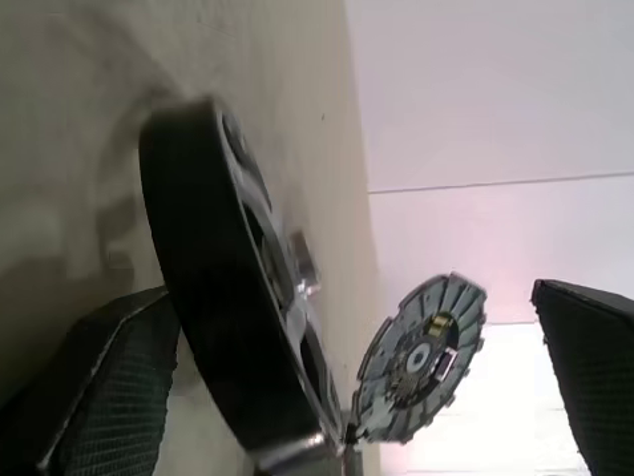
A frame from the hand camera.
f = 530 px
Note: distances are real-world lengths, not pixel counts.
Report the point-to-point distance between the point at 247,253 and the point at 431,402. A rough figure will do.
Looks like 213 millimeters.
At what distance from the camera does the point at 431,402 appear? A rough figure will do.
Estimated at 266 millimeters.
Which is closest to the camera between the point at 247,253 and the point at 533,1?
The point at 247,253 is in front.
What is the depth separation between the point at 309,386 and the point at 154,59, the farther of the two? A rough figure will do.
I'd say 36 millimeters.
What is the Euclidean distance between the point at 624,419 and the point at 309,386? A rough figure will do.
Straight line: 50 millimeters.
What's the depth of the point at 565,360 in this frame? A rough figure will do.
It's roughly 93 millimeters from the lens.
